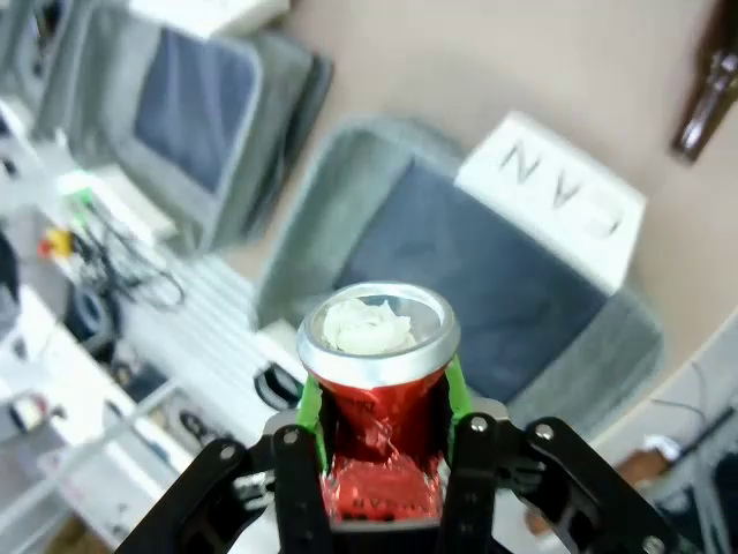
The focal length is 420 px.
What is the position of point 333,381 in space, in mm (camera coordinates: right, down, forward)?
(-10, 27, 114)

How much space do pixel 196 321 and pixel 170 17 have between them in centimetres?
57.6

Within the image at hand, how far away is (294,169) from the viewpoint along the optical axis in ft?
1.319

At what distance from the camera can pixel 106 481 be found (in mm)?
854

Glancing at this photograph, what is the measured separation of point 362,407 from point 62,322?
1.059 m

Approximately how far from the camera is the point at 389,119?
0.353m

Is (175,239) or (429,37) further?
(175,239)

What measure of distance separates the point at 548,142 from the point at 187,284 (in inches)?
25.41

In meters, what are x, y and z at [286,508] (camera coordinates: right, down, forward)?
(-0.018, 0.048, 0.081)

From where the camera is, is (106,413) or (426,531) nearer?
(426,531)

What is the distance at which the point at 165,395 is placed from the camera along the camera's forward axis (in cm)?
83.5

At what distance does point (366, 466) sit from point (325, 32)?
0.366 metres

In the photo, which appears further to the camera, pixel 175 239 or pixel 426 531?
pixel 175 239

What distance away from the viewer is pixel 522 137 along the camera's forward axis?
0.928 feet

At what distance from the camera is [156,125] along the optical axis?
44.2 centimetres

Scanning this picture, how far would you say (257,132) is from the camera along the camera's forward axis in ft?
1.010

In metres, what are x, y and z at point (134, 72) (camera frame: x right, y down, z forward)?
(-0.291, -0.264, 0.418)

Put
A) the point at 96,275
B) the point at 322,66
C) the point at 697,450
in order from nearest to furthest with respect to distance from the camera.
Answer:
the point at 322,66
the point at 96,275
the point at 697,450

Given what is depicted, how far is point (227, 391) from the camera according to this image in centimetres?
79.7

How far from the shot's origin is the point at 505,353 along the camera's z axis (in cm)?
38.2

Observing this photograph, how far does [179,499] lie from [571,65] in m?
0.363

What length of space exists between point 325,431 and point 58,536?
4.943ft

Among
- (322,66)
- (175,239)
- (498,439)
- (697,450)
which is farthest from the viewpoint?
(697,450)
